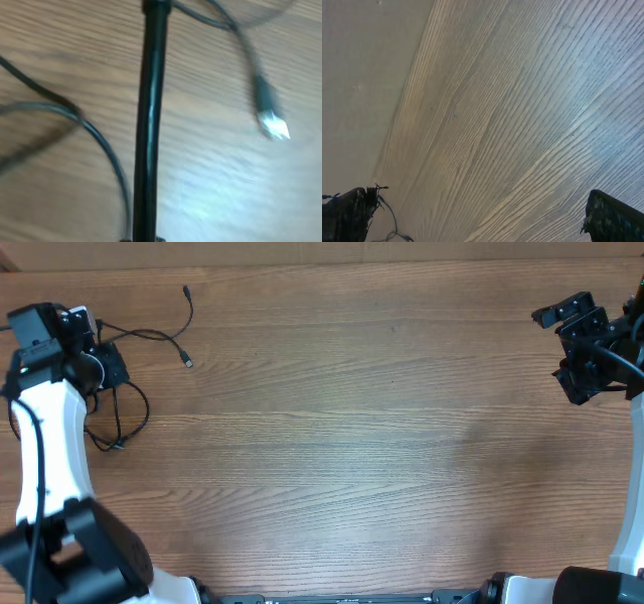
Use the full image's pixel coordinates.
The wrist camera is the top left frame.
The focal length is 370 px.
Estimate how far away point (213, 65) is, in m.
0.279
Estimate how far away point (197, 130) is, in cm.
27.1
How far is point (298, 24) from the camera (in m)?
0.289
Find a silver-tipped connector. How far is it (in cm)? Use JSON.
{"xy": [270, 119], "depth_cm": 27.2}
